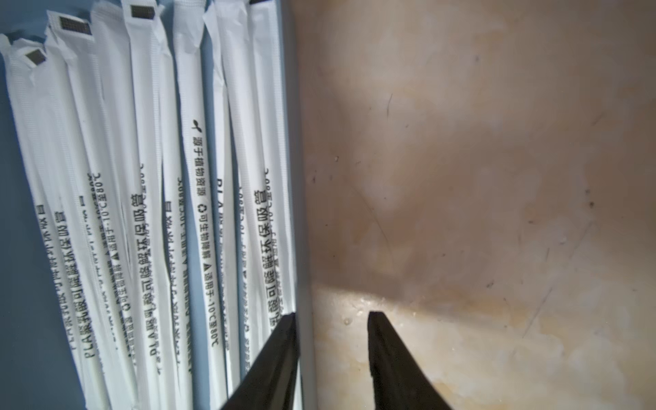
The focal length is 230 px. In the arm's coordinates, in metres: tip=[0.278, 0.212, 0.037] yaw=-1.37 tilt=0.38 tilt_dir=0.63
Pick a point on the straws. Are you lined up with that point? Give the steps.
Straws: pixel (199, 178)
Where the gripper would land: (339, 295)
Offset right in the picture: about -0.071 m
Offset up in the picture: about 0.058 m
Picture right, in the arm's axes = (cos(yaw), sin(yaw)) = (cos(-1.37), sin(-1.37)) = (0.199, -0.980)
Picture up, in the arm's axes = (-sin(yaw), cos(yaw)) = (0.980, 0.199)
Move = offset right * picture right + offset up * picture up = -0.071 * (0.199, -0.980) + 0.058 * (0.980, 0.199) = (0.043, 0.081) m
Goal = tip + move = (0.278, 0.212) + (0.043, 0.081) = (0.321, 0.293) m
Distance to move = sqrt(0.043^2 + 0.081^2) = 0.092 m
Lined up (within 0.02 m)? 0.092 >= 0.02, so no
